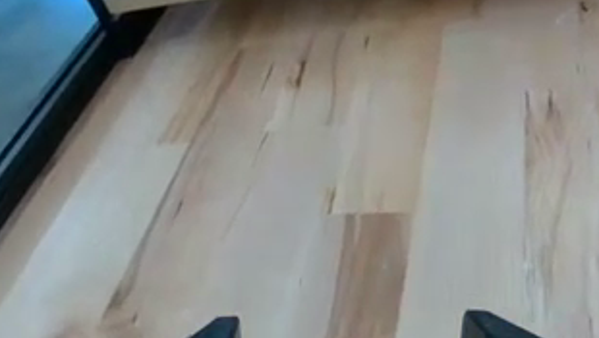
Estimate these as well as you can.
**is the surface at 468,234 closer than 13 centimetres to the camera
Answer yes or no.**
No.

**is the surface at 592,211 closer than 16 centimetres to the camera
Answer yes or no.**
No.

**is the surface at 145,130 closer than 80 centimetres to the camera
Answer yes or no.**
Yes.

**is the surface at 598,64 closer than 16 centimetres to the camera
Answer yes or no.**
No.

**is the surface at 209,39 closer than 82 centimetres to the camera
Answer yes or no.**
Yes.

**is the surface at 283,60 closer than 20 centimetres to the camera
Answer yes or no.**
No.

